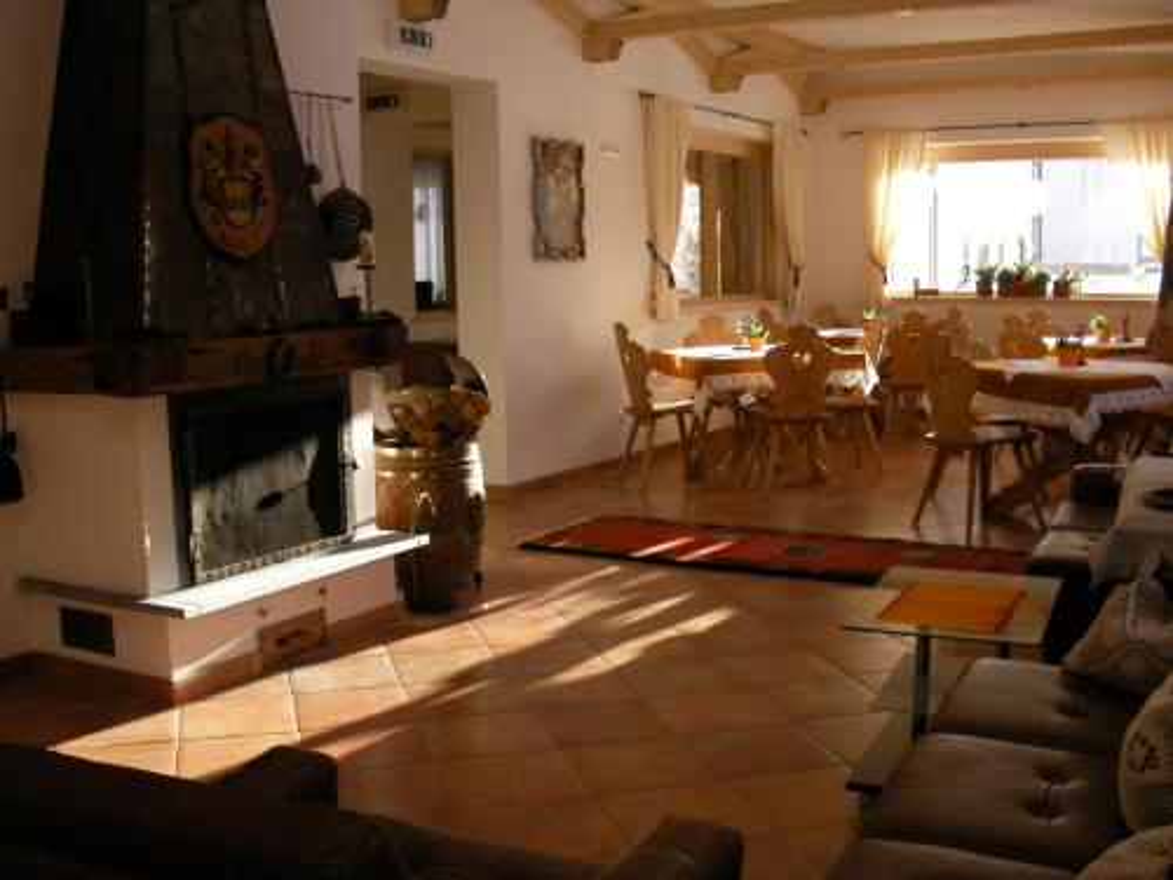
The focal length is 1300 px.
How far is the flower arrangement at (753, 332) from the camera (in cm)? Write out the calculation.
Opposite edges: (753, 314), (753, 351)
Physical span: about 23.1 cm
Span in pixels = 351 - 314 = 37 px
Distance from the camera = focal length * physical span / span in pixels = 1300 * 23.1 / 37 = 811.6 cm
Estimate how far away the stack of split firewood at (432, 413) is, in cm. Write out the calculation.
Opposite edges: (388, 411), (490, 411)
Physical span: about 40.4 cm
Span in pixels = 490 - 388 = 102 px
Distance from the camera = focal length * physical span / span in pixels = 1300 * 40.4 / 102 = 514.9 cm
